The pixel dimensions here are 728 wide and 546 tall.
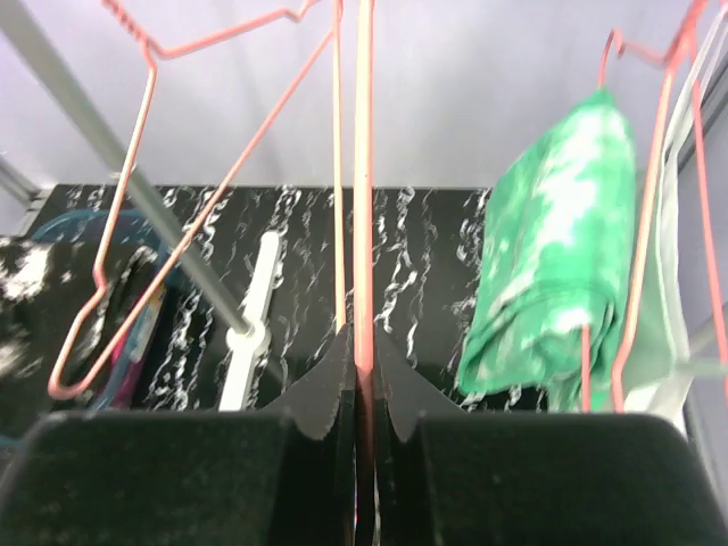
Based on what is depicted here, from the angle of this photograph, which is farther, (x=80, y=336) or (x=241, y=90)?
(x=241, y=90)

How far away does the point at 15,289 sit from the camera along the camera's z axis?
2.116 feet

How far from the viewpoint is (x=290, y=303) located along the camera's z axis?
69.7cm

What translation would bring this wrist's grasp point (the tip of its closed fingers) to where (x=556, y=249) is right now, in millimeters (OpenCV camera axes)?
(129, -38, 150)

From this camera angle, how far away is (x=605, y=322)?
281 mm

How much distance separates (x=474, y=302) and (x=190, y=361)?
1.424 ft

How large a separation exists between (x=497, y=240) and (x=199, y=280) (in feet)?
1.085

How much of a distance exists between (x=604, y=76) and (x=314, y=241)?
1.579 feet

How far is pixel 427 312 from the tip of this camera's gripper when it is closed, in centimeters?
52.1

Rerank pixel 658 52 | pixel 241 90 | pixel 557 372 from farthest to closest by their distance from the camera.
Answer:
pixel 241 90 > pixel 658 52 > pixel 557 372

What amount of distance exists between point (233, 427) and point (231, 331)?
2.117 feet

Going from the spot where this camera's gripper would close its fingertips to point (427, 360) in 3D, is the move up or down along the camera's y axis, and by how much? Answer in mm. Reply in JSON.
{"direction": "down", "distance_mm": 96}

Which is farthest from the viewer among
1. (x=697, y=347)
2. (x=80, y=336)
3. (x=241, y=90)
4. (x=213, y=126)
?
(x=213, y=126)

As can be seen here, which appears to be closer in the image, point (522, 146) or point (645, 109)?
point (645, 109)

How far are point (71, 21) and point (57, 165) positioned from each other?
370mm

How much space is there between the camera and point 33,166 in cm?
87.6

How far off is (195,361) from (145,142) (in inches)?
15.75

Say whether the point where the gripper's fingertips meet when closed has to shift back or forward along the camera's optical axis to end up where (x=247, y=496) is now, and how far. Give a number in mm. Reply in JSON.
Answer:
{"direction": "back", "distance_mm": 116}

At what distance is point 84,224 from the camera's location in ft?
2.601

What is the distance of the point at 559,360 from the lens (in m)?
0.306

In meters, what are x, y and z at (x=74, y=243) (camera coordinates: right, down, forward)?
(-0.428, -0.049, 0.642)

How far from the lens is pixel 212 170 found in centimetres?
81.8

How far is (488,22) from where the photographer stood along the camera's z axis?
0.527 metres

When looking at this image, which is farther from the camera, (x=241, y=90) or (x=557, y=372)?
(x=241, y=90)

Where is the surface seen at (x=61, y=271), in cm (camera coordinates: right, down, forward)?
(-43.9, -0.9, 63.2)

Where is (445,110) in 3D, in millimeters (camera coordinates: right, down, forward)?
(112, -242, 645)

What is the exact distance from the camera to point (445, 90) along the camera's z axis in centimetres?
61.4
